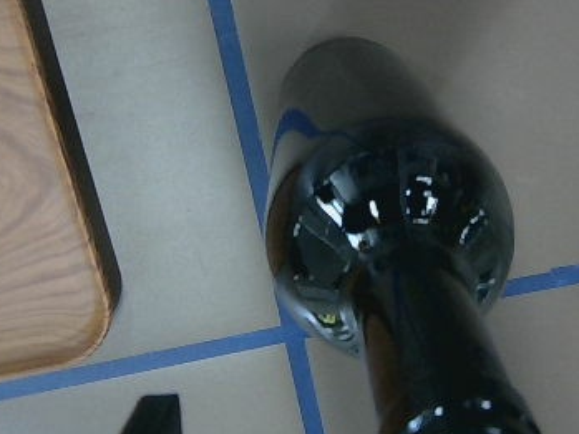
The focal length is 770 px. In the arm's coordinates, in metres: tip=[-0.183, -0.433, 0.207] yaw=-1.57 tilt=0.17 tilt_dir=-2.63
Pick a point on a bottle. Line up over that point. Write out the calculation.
Bottle: at (389, 216)
Spot straight below the gripper: (410, 410)
Gap right in the image ≈ 0.002 m
Gap up in the image ≈ 0.026 m
Image right, in the arm's axes = (cos(yaw), sin(yaw)) = (cos(-1.57), sin(-1.57)) = (0.001, -1.000)
Image up, in the arm's axes = (-sin(yaw), cos(yaw)) = (1.000, 0.001)
Move = gap right * image right + gap up * image up = 0.002 * (0.001, -1.000) + 0.026 * (1.000, 0.001) = (0.026, -0.002) m
Goal = tip + move = (-0.183, -0.433) + (0.026, -0.002) = (-0.157, -0.435) m
Distance to move = sqrt(0.026^2 + (-0.002)^2) = 0.026 m
Already lined up (within 0.02 m)? 0.026 >= 0.02, so no
